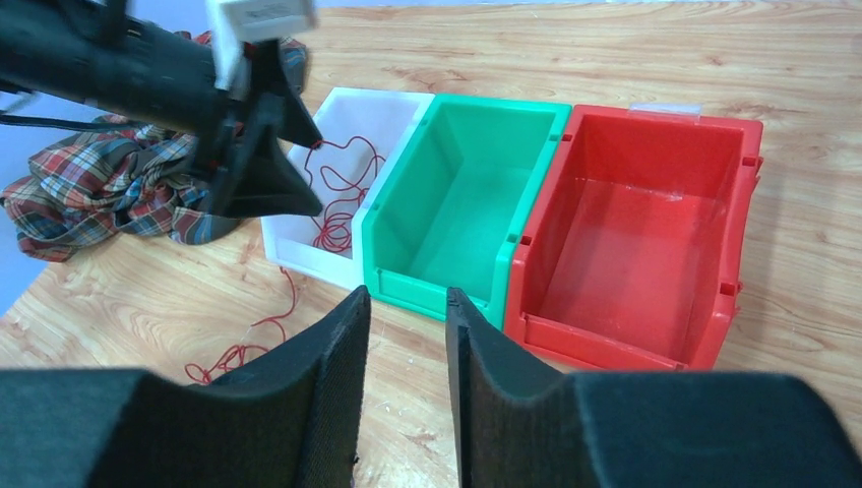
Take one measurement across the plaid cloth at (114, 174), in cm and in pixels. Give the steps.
Physical size: about 13.0 cm
Opposite edges: (109, 132), (122, 232)
Size in pixels = sqrt((122 - 109)^2 + (232 - 132)^2) = 101 px
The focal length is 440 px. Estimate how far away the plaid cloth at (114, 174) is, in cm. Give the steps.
Depth = focal length * physical size / size in pixels = 440 * 13.0 / 101 = 56.6 cm
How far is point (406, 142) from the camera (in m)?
0.367
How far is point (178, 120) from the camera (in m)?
0.259
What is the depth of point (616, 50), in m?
0.453
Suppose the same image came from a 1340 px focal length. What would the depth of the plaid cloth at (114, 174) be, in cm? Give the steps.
Depth = focal length * physical size / size in pixels = 1340 * 13.0 / 101 = 172.5 cm
